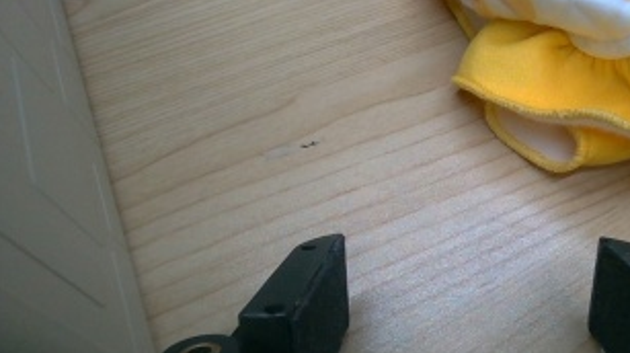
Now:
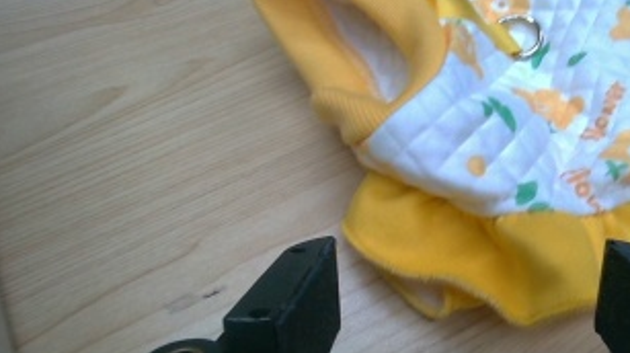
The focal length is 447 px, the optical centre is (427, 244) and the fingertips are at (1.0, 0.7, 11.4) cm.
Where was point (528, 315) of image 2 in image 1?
out of view
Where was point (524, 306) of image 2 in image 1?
out of view
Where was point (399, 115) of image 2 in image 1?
out of view
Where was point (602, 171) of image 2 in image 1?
out of view
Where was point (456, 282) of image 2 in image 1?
[601, 114]
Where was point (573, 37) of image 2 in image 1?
out of view
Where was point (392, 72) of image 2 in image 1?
out of view
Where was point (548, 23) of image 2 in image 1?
out of view
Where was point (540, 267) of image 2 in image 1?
out of view
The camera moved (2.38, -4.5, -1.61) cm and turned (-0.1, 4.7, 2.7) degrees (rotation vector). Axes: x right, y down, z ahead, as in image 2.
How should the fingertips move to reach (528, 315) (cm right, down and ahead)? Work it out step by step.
In image 1: out of view, so can't triangulate
Depth by eye ~ 12.3 cm
Right of the camera = (x - centre x) * depth / focal length = (528 - 427) * 12.3 / 447 = 2.8 cm
Down from the camera = (y - centre y) * depth / focal length = (315 - 244) * 12.3 / 447 = 2.0 cm
From the fingertips = (right, down, depth) - fingertips = (2.8, 2.0, 12.3) - (1.0, 0.7, 11.4) = (1.8, 1.3, 0.9) cm
Between the fingers? maybe
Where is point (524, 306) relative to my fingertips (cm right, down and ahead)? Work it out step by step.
In image 1: out of view, so can't triangulate
Depth by eye ~ 12.5 cm
Right of the camera = (x - centre x) * depth / focal length = (524 - 427) * 12.5 / 447 = 2.7 cm
Down from the camera = (y - centre y) * depth / focal length = (306 - 244) * 12.5 / 447 = 1.7 cm
From the fingertips = (right, down, depth) - fingertips = (2.7, 1.7, 12.5) - (1.0, 0.7, 11.4) = (1.7, 1.0, 1.1) cm
Between the fingers? maybe
